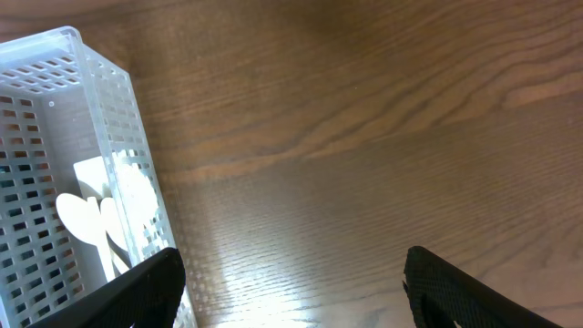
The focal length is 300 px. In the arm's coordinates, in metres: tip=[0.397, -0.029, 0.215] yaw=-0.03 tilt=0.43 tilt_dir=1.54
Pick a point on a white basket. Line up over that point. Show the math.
White basket: pixel (71, 121)
Going straight down, the gripper lands at: (289, 194)
Gap right in the image ~ -0.237 m
Gap up in the image ~ 0.078 m
Image right, in the arm's axes = (cos(yaw), sin(yaw)) = (cos(-0.03), sin(-0.03)) = (1.000, -0.030)
Image up, in the arm's axes = (-sin(yaw), cos(yaw)) = (0.030, 1.000)
Move = gap right * image right + gap up * image up = -0.237 * (1.000, -0.030) + 0.078 * (0.030, 1.000) = (-0.235, 0.085) m
Target = tip + move = (0.397, -0.029) + (-0.235, 0.085) = (0.162, 0.056) m
Length of the move = sqrt((-0.235)**2 + 0.085**2) = 0.250 m
Lined up to begin with (within 0.02 m)? 0.250 >= 0.02, so no
